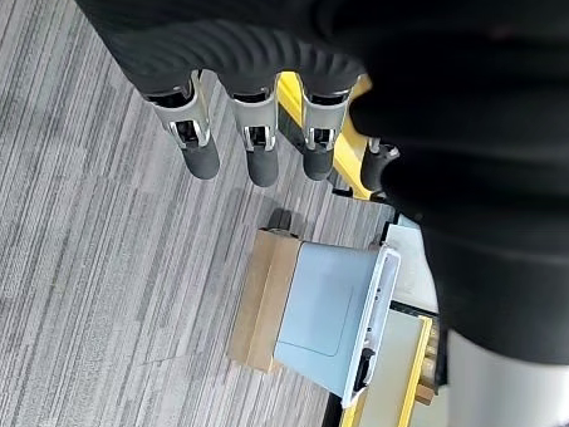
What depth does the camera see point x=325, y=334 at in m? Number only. 0.999
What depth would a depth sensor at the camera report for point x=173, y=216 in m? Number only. 0.840
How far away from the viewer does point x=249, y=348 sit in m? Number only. 1.098
